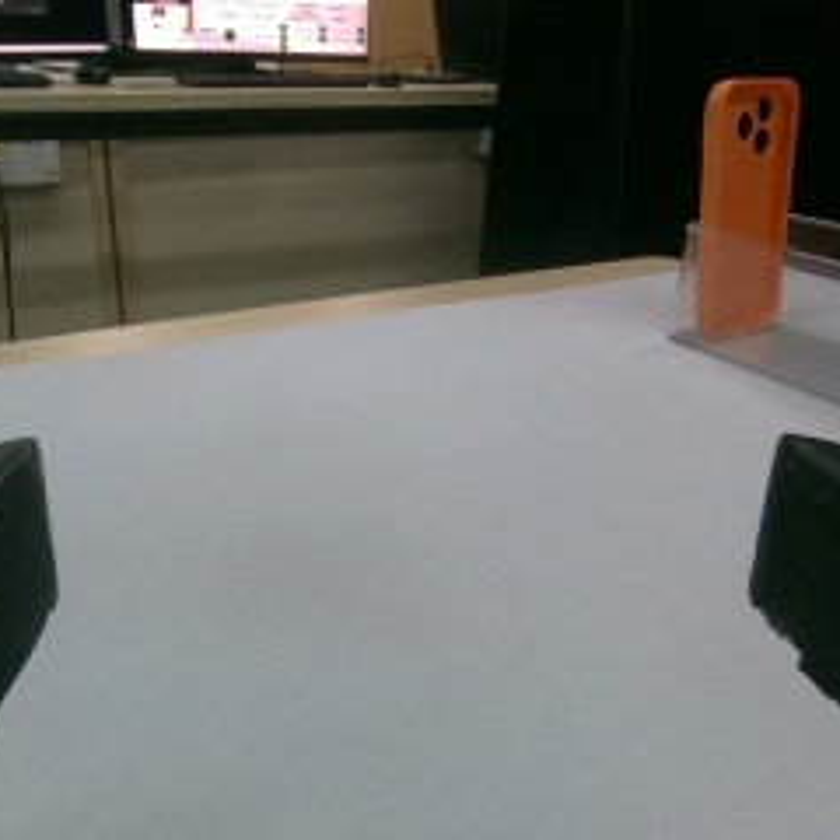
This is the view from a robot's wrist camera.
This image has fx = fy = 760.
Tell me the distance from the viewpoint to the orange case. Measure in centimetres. 45.2 centimeters.
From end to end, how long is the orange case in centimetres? 14.8 centimeters.
